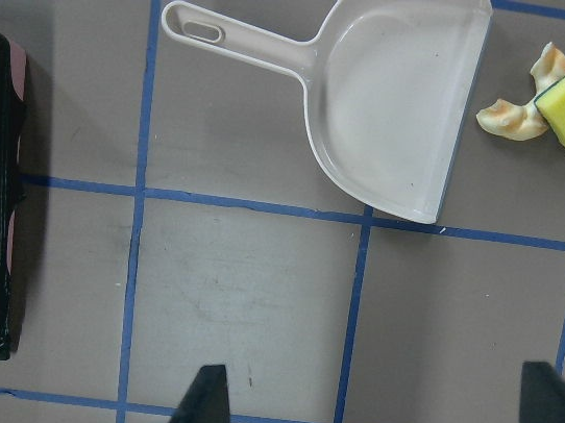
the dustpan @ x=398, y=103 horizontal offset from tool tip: Right by 4.2 centimeters.
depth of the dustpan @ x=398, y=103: 50.4 centimeters.
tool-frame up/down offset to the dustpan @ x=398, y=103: Up by 11.4 centimeters.
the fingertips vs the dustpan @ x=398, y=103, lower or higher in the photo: Lower.
